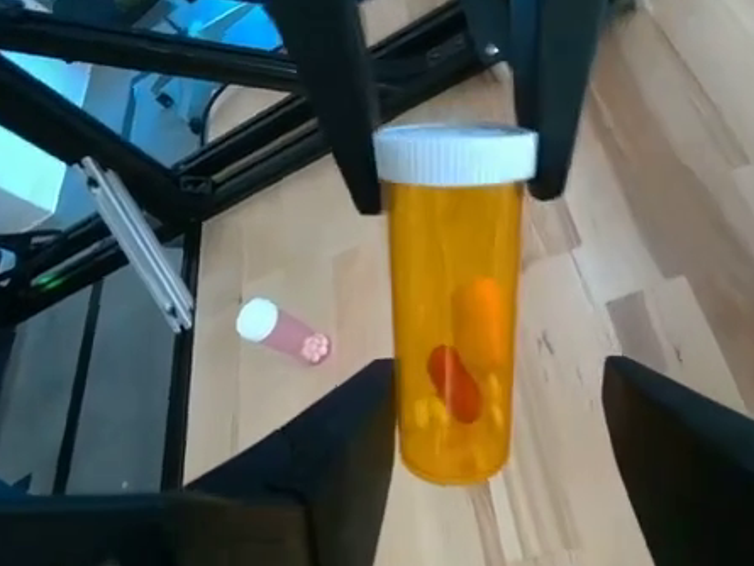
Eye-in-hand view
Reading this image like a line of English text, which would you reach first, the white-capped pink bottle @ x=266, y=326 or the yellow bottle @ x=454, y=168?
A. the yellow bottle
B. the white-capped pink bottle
B
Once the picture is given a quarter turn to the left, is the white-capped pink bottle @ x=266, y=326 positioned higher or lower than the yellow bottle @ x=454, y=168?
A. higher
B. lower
B
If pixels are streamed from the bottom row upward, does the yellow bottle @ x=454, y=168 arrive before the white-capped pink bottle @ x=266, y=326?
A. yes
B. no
B
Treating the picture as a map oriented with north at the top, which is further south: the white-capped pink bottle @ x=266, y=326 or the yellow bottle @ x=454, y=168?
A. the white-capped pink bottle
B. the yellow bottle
A
